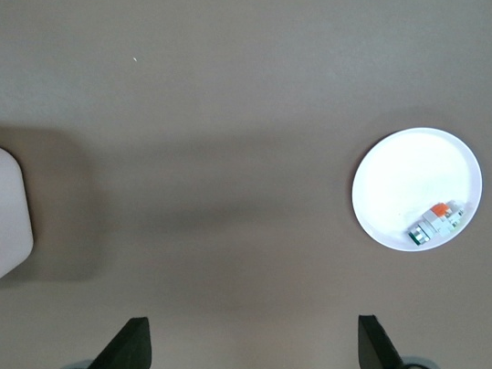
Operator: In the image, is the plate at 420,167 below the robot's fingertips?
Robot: no
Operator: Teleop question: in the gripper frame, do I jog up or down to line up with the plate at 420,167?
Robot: up
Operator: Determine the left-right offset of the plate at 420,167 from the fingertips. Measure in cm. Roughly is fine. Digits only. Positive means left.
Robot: -22
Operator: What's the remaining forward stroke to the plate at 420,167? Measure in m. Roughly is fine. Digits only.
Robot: 0.35
